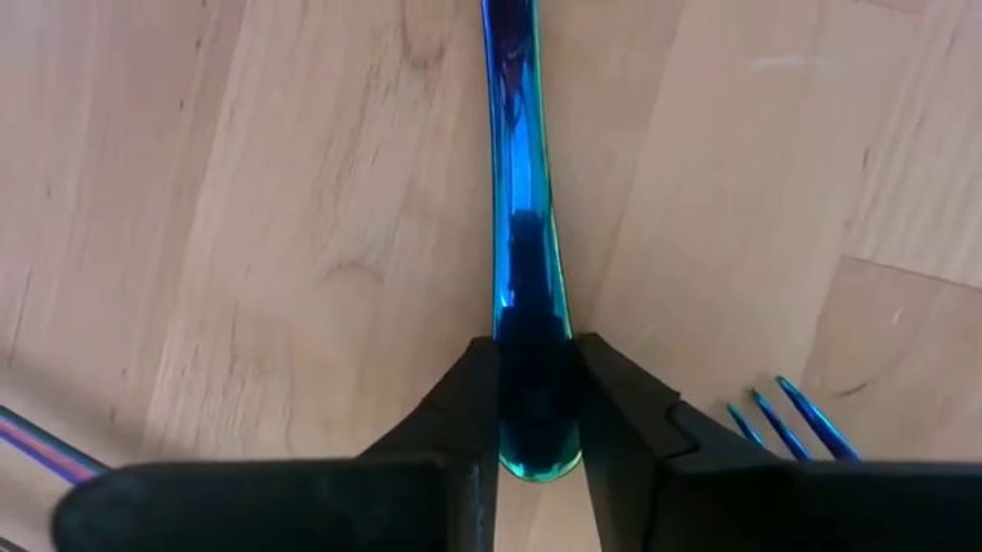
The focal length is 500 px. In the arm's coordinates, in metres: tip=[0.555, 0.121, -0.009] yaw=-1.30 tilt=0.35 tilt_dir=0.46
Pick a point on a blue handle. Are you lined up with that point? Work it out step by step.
Blue handle: pixel (522, 230)
Spot straight below the gripper: (541, 367)
Offset right in the picture ≈ -0.005 m
Offset up in the picture ≈ 0.028 m
Picture right, in the arm's axes = (cos(yaw), sin(yaw)) = (cos(-1.30), sin(-1.30)) = (0.267, -0.964)
Picture up, in the arm's axes = (-sin(yaw), cos(yaw)) = (0.964, 0.267)
Move = offset right × picture right + offset up × picture up = -0.005 × (0.267, -0.964) + 0.028 × (0.964, 0.267) = (0.026, 0.012) m
Target = tip + move = (0.555, 0.121) + (0.026, 0.012) = (0.581, 0.133) m
Distance to move = √(0.026² + 0.012²) = 0.029 m
Lined up (within 0.02 m)? 0.029 ≥ 0.02, so no
